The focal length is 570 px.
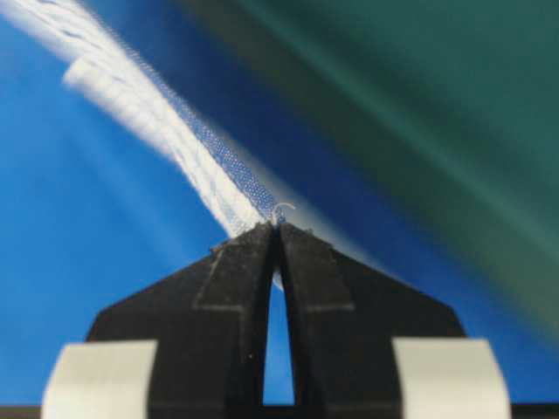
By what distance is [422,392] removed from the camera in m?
0.08

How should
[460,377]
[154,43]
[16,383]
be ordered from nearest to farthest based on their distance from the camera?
[460,377]
[16,383]
[154,43]

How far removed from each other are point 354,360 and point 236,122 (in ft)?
1.30

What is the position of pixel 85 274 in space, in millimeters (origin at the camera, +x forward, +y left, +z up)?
(402, 135, -40)

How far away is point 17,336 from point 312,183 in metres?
0.23

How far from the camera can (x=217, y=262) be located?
113mm

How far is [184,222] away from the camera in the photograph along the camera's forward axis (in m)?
0.41

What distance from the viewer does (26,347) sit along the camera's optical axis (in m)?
0.38

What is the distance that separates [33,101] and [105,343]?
45.5 cm

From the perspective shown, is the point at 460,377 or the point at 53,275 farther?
the point at 53,275

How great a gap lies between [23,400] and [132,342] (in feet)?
1.08

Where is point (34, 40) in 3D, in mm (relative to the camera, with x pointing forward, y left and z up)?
(514, 219, 161)

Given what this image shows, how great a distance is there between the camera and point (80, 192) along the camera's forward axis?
435 mm

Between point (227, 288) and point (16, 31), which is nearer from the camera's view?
point (227, 288)

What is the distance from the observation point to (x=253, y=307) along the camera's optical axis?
98mm

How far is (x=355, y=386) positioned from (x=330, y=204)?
0.35m

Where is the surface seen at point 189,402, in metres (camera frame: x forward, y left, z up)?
(0.077, 0.012, -0.025)

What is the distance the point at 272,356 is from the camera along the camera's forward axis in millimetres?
368

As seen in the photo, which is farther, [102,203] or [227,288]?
[102,203]

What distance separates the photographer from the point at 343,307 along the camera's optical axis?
0.294 ft

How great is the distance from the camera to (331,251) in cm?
12.2

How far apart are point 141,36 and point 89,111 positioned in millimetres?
89

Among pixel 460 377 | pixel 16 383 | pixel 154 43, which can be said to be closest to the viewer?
pixel 460 377
